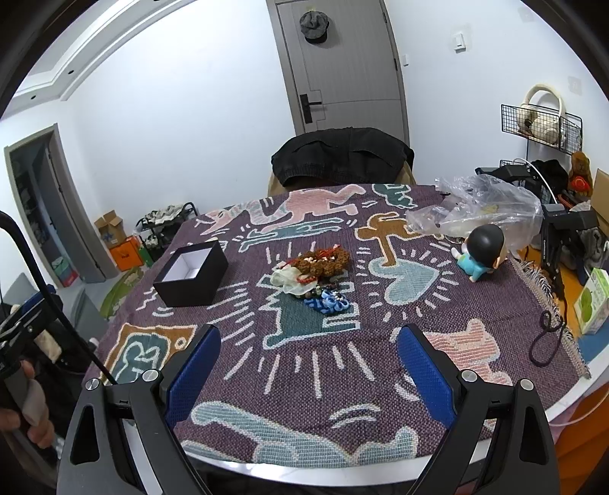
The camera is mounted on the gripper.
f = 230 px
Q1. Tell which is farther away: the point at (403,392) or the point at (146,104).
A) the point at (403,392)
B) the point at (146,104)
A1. B) the point at (146,104)

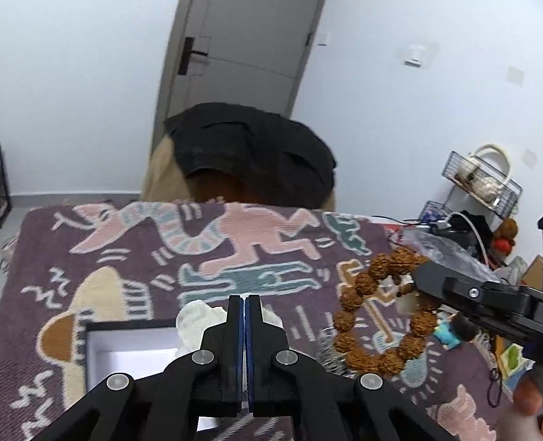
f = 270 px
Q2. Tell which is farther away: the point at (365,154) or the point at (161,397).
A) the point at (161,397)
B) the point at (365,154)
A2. B) the point at (365,154)

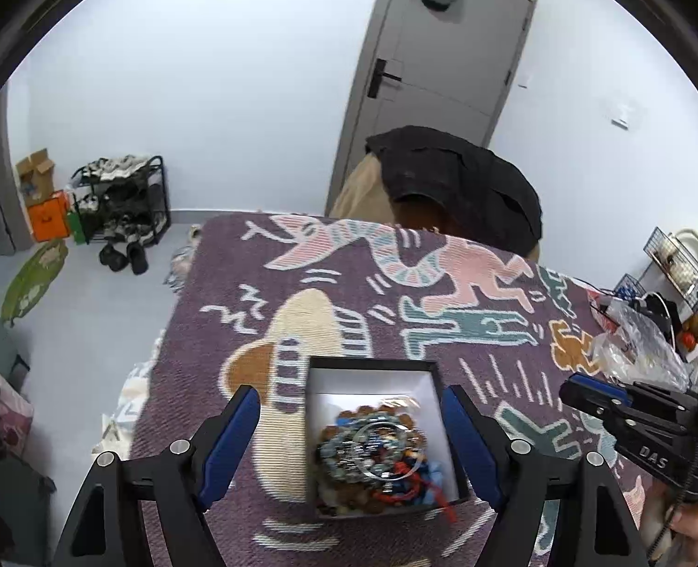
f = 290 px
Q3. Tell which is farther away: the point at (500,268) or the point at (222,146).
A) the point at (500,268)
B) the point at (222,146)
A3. B) the point at (222,146)

